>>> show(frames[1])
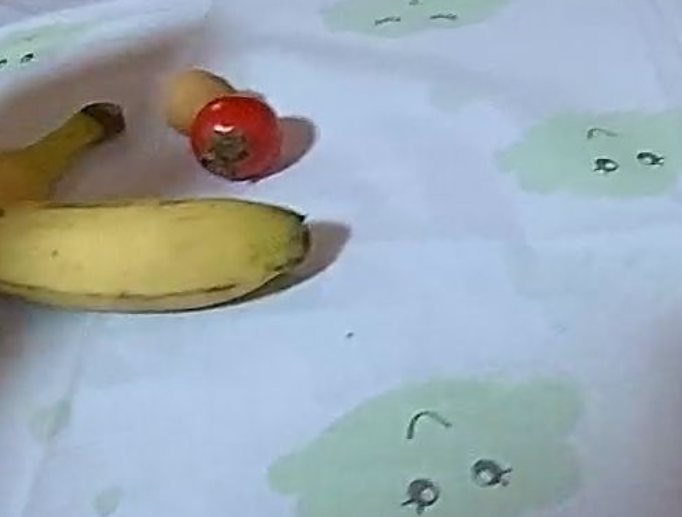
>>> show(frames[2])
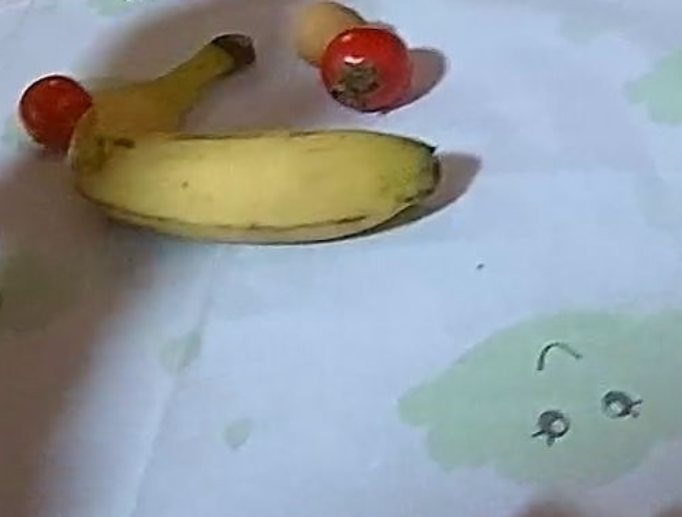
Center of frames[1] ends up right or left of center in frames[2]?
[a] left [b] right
b
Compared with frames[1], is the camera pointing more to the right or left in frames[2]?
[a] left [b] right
a
